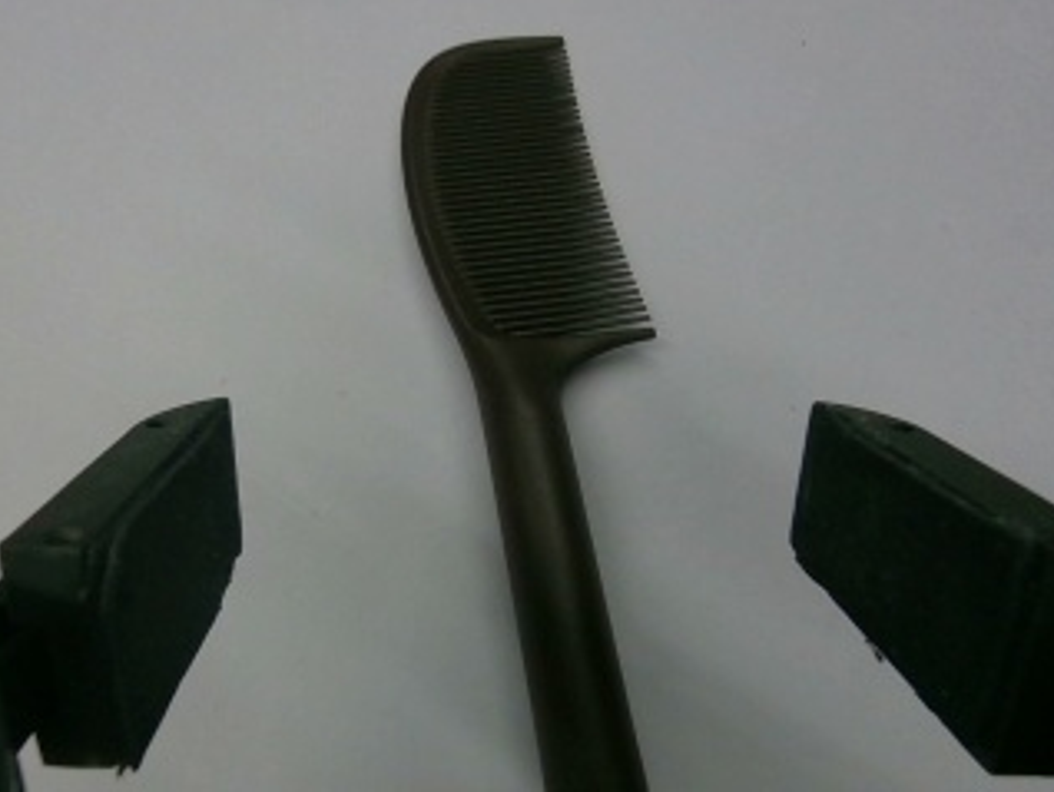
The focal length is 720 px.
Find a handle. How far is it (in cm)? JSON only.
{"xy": [588, 750], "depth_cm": 13.2}
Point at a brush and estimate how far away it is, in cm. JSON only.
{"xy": [518, 243], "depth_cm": 18.2}
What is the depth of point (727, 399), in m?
0.171
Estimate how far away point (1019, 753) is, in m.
0.068
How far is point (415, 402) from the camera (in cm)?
17.6
